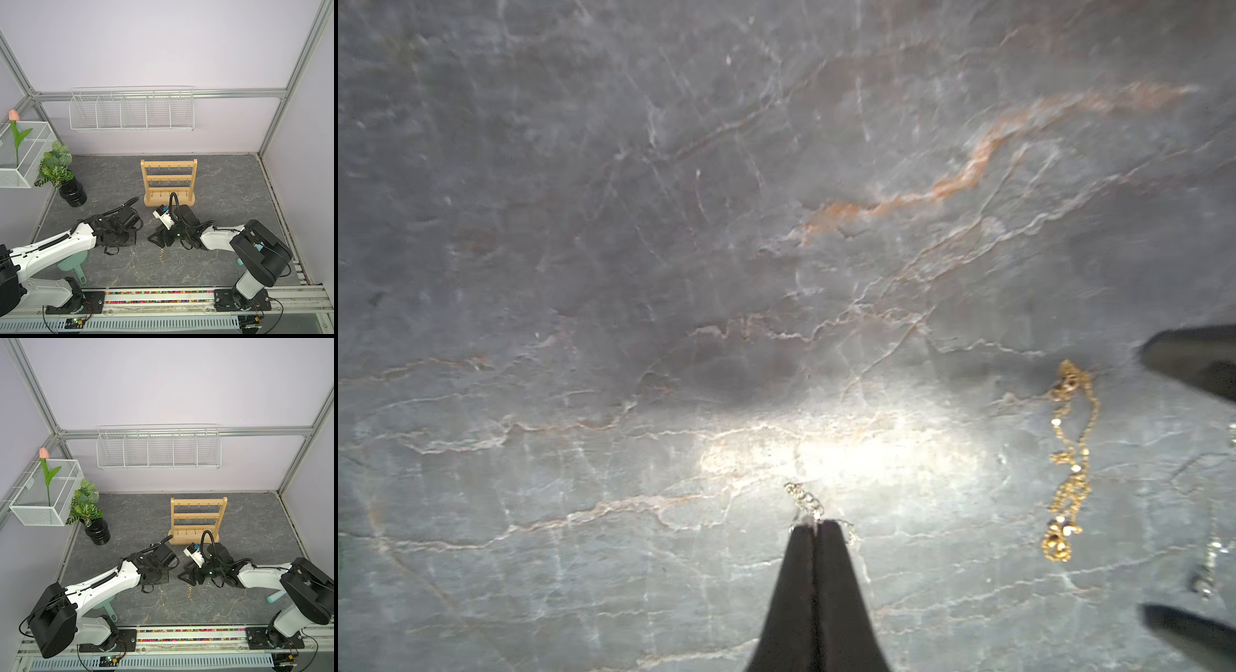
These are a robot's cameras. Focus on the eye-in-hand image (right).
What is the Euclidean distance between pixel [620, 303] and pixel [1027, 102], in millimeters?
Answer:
180 mm
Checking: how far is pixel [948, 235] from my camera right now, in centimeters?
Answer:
15.4 cm
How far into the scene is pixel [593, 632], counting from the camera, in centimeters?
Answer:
17.2 cm
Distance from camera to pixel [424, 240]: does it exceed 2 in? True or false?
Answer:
true
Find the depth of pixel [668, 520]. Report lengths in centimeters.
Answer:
16.6 cm
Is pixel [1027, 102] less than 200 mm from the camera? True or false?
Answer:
true
